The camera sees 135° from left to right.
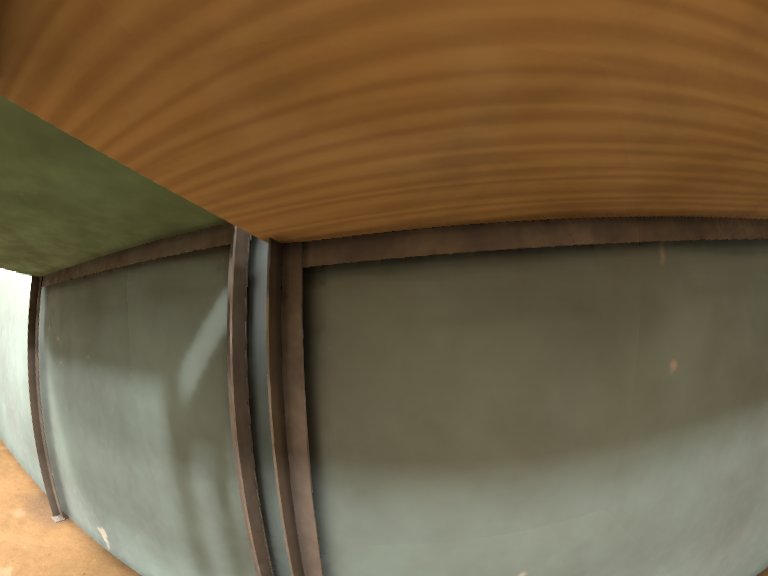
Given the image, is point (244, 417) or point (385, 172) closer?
point (385, 172)

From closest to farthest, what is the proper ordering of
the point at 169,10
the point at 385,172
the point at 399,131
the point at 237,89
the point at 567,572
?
the point at 169,10 < the point at 237,89 < the point at 399,131 < the point at 385,172 < the point at 567,572

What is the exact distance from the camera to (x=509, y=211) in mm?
346

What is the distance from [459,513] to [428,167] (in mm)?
411

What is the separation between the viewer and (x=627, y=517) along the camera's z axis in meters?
0.291

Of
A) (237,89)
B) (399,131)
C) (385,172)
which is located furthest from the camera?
(385,172)

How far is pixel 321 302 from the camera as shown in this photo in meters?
0.435

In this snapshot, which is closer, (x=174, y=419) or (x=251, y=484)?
(x=251, y=484)

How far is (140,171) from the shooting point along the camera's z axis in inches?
8.16

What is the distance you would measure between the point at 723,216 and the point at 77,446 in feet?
4.850

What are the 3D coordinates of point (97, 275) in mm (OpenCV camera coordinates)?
(-690, -30, 574)

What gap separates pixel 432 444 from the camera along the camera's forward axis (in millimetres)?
375

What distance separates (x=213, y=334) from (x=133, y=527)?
58.5 cm

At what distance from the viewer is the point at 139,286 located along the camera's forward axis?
52.6cm

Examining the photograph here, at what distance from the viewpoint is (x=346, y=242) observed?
41.7 cm

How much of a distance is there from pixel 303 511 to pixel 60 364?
0.842 meters

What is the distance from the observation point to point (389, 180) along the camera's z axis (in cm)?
27.5

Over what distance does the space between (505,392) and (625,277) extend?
0.224 m

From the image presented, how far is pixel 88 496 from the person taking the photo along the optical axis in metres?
0.504

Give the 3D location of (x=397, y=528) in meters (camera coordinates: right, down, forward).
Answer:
(0.018, 0.329, 0.363)

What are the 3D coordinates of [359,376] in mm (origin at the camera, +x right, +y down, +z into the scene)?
(-31, 114, 408)

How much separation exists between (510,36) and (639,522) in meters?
0.585
